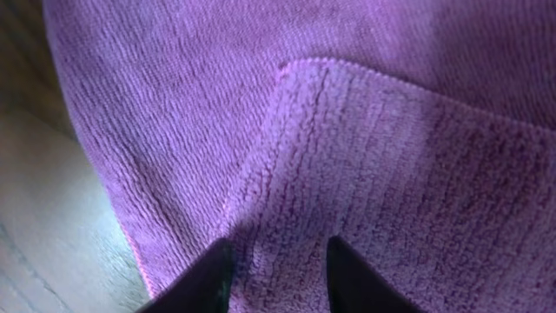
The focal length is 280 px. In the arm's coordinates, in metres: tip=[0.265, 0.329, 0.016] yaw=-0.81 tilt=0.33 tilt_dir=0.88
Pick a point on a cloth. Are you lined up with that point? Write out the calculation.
Cloth: at (267, 144)
Going straight down, the gripper lands at: (275, 256)
Gap right in the picture ≈ -0.004 m
Gap up in the picture ≈ 0.038 m
Picture right, in the arm's axes = (cos(yaw), sin(yaw)) = (cos(-0.81), sin(-0.81)) = (0.689, -0.724)
Picture up, in the arm's axes = (-sin(yaw), cos(yaw)) = (0.724, 0.689)
Move = gap right × picture right + gap up × picture up = -0.004 × (0.689, -0.724) + 0.038 × (0.724, 0.689) = (0.025, 0.029) m
New position = tip + move = (0.265, 0.329) + (0.025, 0.029) = (0.290, 0.358) m
Length of the move = √(0.025² + 0.029²) = 0.038 m
Lined up (within 0.02 m)? 0.038 ≥ 0.02, so no
